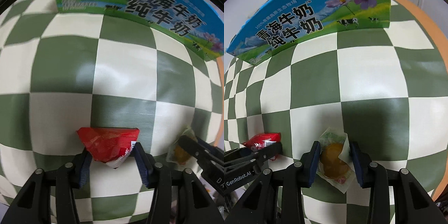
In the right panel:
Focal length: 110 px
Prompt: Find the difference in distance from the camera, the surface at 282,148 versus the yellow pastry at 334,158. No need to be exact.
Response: 2 inches.

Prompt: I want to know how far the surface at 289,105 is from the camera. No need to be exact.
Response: 6 inches.

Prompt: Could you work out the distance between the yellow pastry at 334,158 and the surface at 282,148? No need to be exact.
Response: 4 inches.

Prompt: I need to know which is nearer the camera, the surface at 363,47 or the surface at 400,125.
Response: The surface at 400,125.

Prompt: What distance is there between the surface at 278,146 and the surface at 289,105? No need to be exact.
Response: 3 inches.

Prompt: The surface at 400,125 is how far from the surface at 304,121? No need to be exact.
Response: 5 inches.

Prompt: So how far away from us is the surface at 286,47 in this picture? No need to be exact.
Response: 7 inches.

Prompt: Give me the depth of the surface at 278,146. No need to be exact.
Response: 6 inches.

